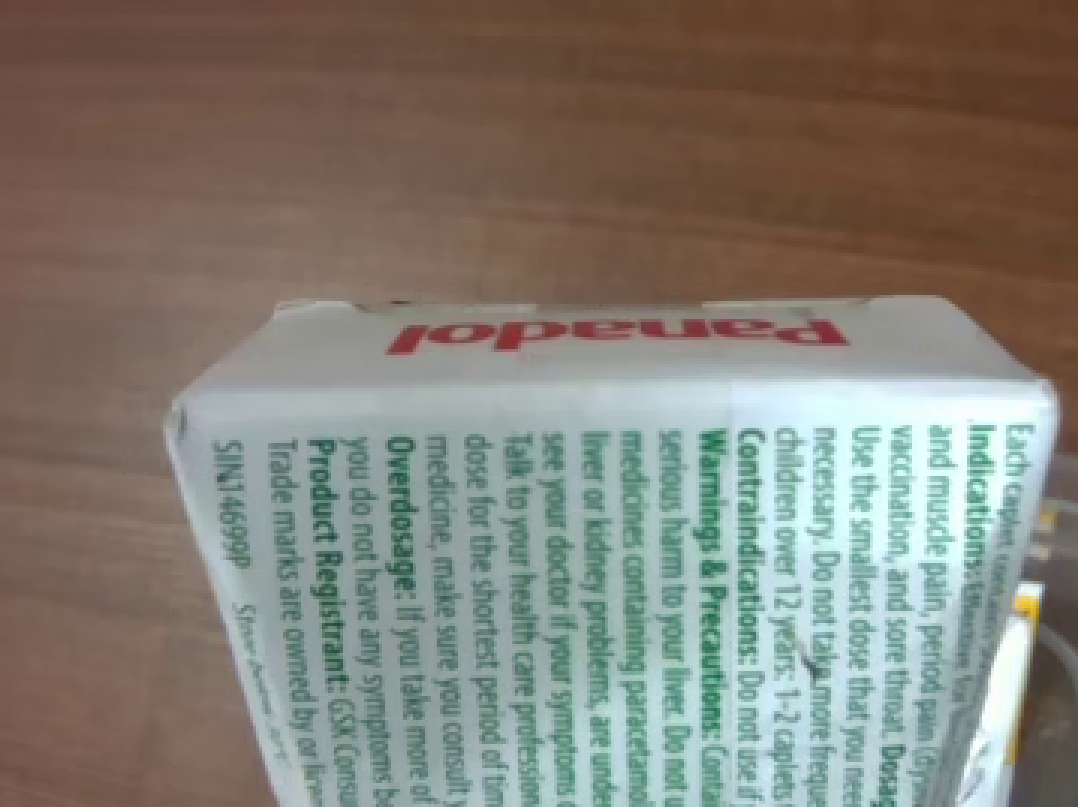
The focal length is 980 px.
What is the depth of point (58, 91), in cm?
34.0
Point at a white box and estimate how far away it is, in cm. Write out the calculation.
Location: (609, 540)
Edge pixels: (233, 639), (998, 639)
Size in pixels = 998 - 233 = 765 px
Physical size: about 4.5 cm
Depth = focal length * physical size / size in pixels = 980 * 4.5 / 765 = 5.8 cm
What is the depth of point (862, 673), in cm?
5.8
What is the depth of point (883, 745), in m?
0.06
